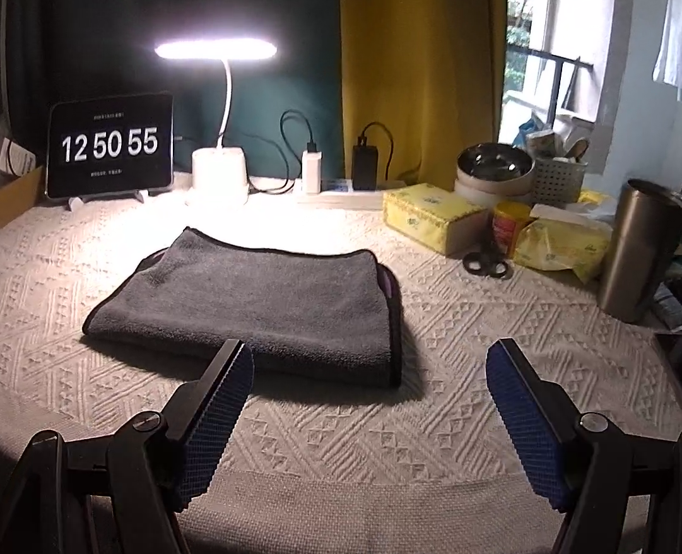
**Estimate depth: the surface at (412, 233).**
523 millimetres

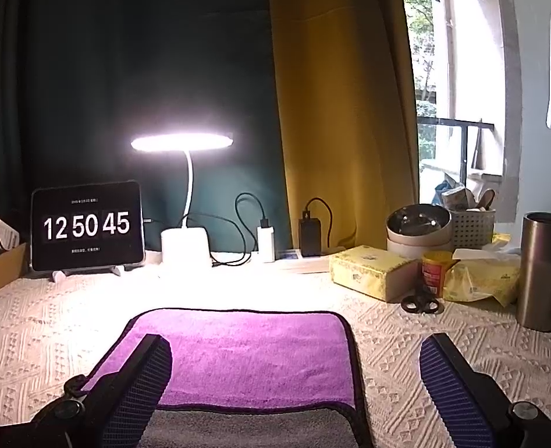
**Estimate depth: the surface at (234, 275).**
664 millimetres

